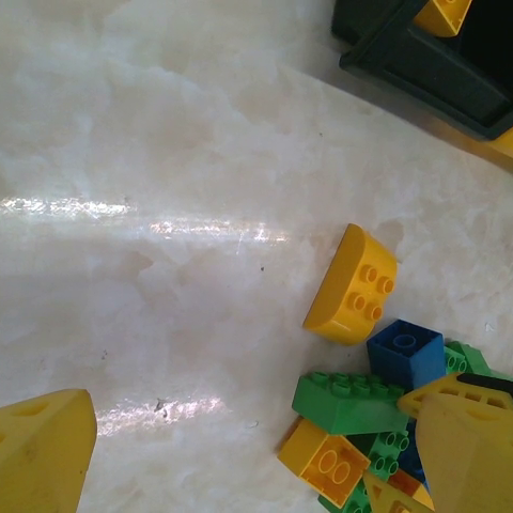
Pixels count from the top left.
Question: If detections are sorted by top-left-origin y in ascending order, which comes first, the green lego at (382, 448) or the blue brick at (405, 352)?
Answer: the blue brick

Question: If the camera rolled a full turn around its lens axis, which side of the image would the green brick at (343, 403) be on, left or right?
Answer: right

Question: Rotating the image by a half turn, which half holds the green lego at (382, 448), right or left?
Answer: left

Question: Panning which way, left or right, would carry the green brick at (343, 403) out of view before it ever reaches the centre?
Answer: left

